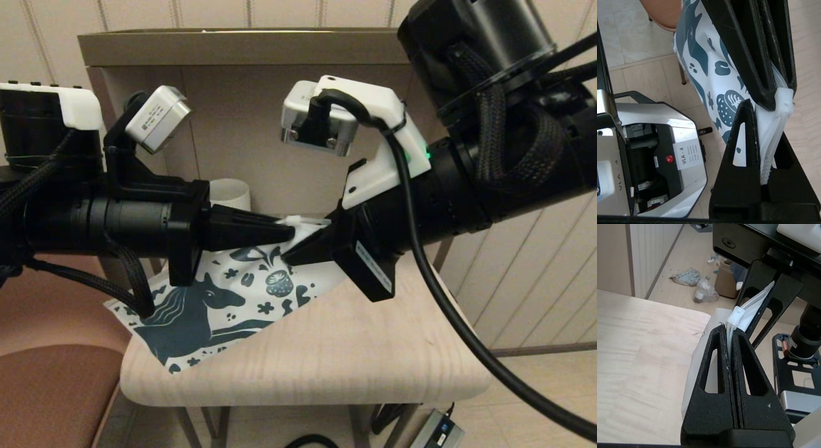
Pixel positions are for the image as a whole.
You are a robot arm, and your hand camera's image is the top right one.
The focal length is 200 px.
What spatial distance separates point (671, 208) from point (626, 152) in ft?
1.30

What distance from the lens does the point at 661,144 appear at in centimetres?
83.8

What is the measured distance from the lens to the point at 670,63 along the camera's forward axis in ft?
4.04

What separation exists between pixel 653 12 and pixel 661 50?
56.7 cm

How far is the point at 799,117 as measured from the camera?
290 mm

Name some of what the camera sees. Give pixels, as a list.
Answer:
- slider (784, 98)

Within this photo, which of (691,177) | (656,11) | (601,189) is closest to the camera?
(601,189)

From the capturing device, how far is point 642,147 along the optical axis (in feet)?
2.97

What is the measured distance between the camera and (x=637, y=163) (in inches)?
34.68

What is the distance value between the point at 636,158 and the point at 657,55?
64.6 cm

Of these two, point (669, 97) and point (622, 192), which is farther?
point (669, 97)

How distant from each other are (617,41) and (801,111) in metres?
1.28

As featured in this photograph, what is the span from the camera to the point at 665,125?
85.0cm

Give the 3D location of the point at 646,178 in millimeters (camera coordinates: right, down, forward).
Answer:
(-254, 273, 865)

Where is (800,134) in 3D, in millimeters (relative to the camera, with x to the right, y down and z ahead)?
(137, 33, 284)

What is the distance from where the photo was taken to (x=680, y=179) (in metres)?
0.80

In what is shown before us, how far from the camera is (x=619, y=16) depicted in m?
1.33

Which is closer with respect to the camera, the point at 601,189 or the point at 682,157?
the point at 601,189
